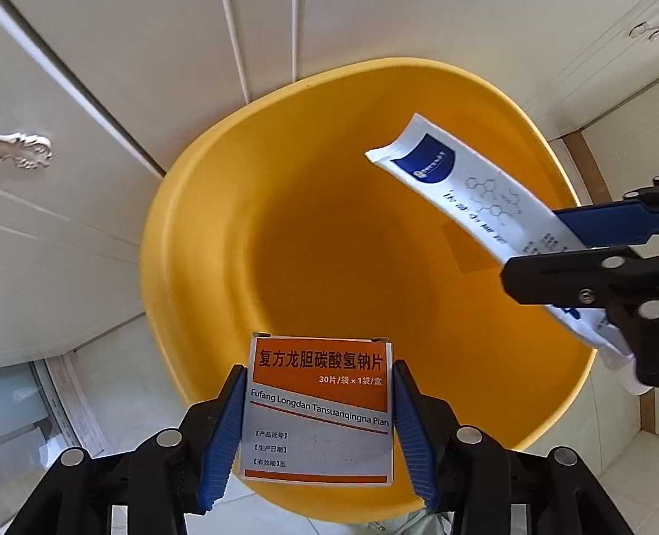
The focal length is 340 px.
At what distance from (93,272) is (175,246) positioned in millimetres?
170

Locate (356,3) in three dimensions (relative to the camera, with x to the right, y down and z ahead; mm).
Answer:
(12, -106, 106)

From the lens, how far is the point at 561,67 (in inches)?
8.81

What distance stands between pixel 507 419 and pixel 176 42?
0.23m

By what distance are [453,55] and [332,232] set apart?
21.4 cm

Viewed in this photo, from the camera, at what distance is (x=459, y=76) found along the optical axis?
152 millimetres

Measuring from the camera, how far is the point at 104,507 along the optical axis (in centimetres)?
5.2

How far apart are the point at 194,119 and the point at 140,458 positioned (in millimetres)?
140

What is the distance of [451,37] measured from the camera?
5.83 inches

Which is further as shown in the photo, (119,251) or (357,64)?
(119,251)

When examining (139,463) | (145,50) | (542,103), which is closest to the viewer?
(139,463)

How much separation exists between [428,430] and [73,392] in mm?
742

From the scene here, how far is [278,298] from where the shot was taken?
33.2 cm

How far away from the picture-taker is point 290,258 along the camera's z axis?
341 millimetres

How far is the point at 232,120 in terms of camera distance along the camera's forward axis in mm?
142

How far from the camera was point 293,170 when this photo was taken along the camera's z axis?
227mm

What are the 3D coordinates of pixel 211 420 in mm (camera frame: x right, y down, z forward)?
(-31, 40, 79)

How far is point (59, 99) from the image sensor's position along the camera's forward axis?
79 millimetres

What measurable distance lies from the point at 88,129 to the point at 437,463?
0.16 metres

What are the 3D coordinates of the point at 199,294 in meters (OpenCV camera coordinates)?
(-0.066, 0.013, 0.163)

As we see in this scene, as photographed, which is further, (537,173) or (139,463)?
(537,173)

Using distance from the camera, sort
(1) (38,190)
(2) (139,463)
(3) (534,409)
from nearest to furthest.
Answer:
(2) (139,463), (1) (38,190), (3) (534,409)

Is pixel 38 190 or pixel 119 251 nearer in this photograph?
pixel 38 190
